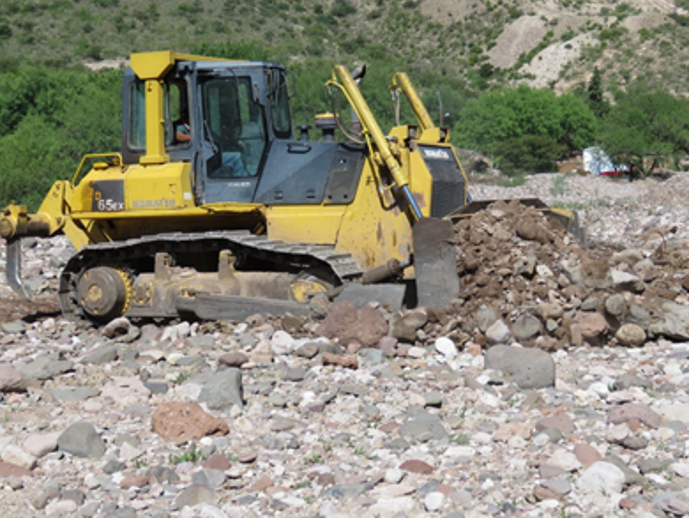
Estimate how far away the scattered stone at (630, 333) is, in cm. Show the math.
Opposite edges: (614, 335), (646, 335)
Real size ≈ 26.1 cm
Size in pixels = 646 − 614 = 32 px
Focal length ≈ 980 px
Distance = focal length × real size ÷ size in pixels = 980 × 26.1 ÷ 32 = 799.3 cm
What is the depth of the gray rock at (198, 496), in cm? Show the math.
Opposite edges: (175, 500), (215, 494)
Real size ≈ 21.2 cm
Size in pixels = √((215 − 175)² + (500 − 494)²) = 40 px
Distance = focal length × real size ÷ size in pixels = 980 × 21.2 ÷ 40 = 519.4 cm
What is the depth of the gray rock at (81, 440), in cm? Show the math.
Opposite edges: (57, 443), (104, 443)
Real size ≈ 28.2 cm
Size in pixels = 104 − 57 = 47 px
Distance = focal length × real size ÷ size in pixels = 980 × 28.2 ÷ 47 = 588.0 cm
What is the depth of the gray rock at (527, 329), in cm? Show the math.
Opposite edges: (510, 327), (543, 327)
Real size ≈ 26.9 cm
Size in pixels = 543 − 510 = 33 px
Distance = focal length × real size ÷ size in pixels = 980 × 26.9 ÷ 33 = 798.8 cm
